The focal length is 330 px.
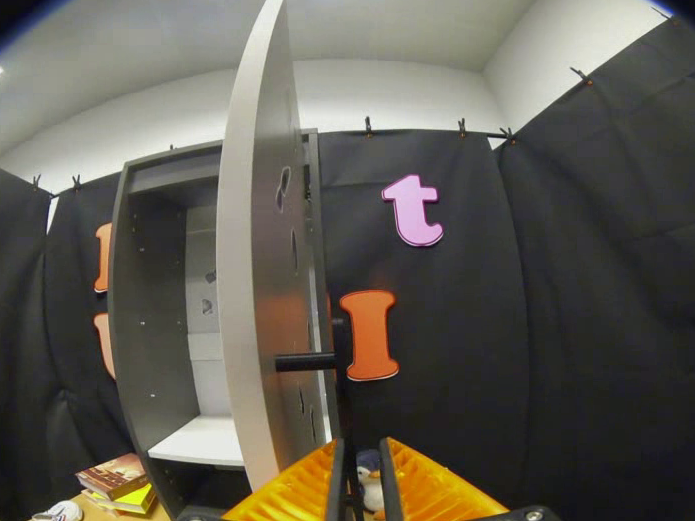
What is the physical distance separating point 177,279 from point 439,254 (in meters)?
0.717

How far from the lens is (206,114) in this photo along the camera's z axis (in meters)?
1.283

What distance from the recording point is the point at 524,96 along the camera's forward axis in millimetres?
1256

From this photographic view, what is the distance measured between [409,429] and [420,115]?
145.7cm

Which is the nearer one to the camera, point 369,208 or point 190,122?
point 369,208

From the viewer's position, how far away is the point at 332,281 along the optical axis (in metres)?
0.921

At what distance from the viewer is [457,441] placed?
78.0cm

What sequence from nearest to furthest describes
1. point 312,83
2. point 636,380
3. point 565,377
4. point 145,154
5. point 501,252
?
point 636,380 < point 565,377 < point 501,252 < point 145,154 < point 312,83

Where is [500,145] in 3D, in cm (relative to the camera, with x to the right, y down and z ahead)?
(56.0, -51.9, 107.4)

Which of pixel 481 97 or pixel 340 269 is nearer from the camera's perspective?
pixel 340 269

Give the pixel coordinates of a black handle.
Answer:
[308,361]

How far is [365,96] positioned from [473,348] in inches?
52.73

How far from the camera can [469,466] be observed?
2.467 ft

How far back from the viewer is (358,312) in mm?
889

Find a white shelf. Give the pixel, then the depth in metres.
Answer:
[203, 443], 0.486 metres

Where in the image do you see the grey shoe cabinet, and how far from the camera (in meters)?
(145, 333), 0.538 meters

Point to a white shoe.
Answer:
(58, 516)

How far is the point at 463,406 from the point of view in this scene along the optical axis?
2.661 ft

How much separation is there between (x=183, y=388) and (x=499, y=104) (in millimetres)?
1958

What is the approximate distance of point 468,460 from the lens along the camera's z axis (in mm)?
759

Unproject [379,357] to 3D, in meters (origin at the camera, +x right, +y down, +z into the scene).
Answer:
(0.087, 0.302, 0.855)
